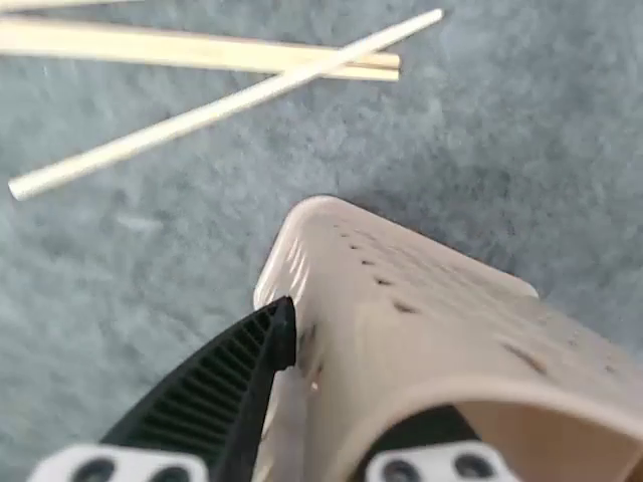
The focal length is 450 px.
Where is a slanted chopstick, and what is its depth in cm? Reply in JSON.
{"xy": [220, 105], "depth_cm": 19.6}
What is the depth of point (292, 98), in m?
0.200
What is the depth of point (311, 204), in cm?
21.2
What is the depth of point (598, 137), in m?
0.224
